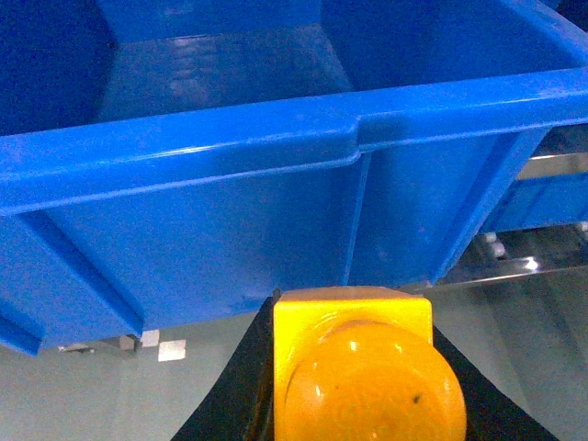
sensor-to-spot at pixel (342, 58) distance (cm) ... 47.5
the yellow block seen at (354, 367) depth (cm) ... 6.2
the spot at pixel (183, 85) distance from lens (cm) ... 46.9
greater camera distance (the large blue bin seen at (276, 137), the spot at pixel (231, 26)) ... spot at pixel (231, 26)
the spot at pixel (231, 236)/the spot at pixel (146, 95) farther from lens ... spot at pixel (146, 95)
